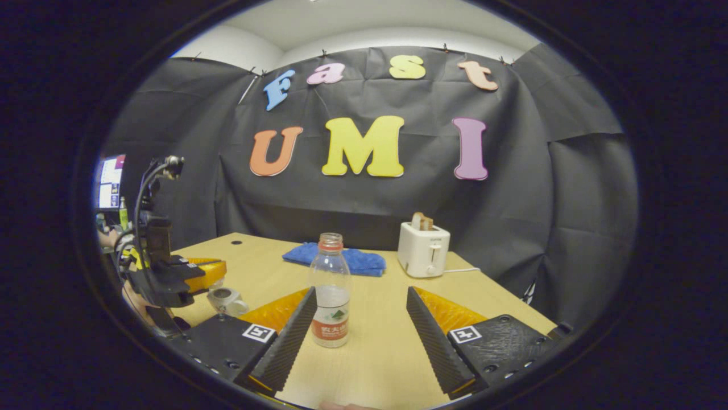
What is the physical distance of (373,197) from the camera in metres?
0.75

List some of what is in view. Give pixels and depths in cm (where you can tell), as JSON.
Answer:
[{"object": "small pale teapot", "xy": [226, 299]}, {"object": "folded blue towel", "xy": [365, 263], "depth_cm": 57.8}, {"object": "clear water bottle", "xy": [329, 296]}, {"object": "white toaster", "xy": [422, 249], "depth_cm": 50.3}]

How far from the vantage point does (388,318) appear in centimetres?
31.8

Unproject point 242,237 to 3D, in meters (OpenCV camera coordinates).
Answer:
(-0.681, 0.170, 0.830)

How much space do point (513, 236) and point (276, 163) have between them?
3.965 ft

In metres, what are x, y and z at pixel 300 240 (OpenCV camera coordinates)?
(-0.325, 0.173, 0.855)

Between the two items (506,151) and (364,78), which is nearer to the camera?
(506,151)

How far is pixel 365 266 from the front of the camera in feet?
1.83

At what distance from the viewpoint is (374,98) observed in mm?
756

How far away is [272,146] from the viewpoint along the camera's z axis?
87.2 centimetres

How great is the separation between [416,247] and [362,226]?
1.019 feet

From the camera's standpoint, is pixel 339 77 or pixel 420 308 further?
pixel 339 77

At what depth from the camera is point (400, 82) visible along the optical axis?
0.73 meters

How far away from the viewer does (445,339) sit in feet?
0.20

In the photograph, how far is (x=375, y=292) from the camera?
0.43 metres

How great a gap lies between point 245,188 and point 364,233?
0.75m

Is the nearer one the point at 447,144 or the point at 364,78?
the point at 447,144

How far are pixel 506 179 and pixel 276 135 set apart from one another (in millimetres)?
1185
